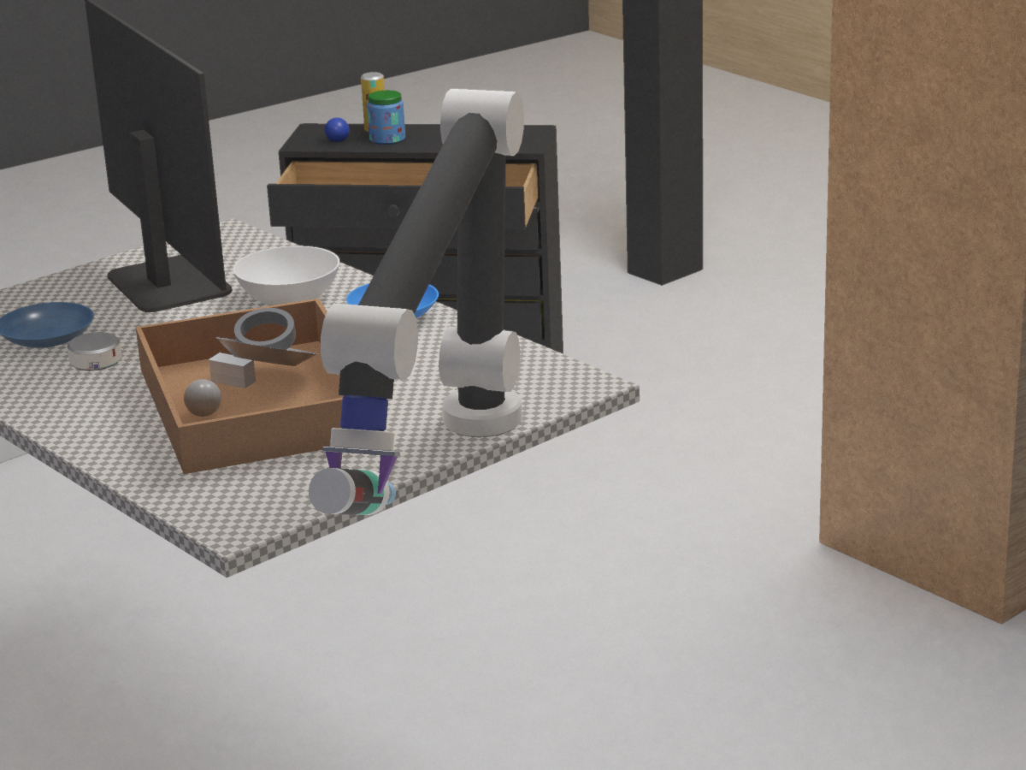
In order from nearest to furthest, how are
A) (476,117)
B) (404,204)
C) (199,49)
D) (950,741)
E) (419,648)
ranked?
(476,117)
(950,741)
(419,648)
(404,204)
(199,49)

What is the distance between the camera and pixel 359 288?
3534 mm

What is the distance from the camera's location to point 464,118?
2.941m

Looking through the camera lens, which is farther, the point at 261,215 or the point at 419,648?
the point at 261,215

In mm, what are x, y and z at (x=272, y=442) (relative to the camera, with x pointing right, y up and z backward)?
(-350, -84, -3019)

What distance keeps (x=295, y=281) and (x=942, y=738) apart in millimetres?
1370

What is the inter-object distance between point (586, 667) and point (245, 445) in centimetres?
104.5

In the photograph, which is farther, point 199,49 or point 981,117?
point 199,49

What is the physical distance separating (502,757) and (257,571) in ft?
2.755

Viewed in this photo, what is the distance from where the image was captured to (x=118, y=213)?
20.292 ft

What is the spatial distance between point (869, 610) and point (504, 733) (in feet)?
2.577

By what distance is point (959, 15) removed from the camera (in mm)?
3525

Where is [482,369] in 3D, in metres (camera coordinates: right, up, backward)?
(-0.044, 0.023, -3.028)

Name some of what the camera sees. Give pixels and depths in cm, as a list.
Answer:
- plate [266, 352]: 318.1 cm
- monitor [158, 164]: 355.4 cm

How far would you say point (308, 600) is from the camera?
13.344ft

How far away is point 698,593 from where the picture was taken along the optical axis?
13.227 ft

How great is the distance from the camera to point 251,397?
3.221 meters

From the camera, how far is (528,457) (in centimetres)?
459.8
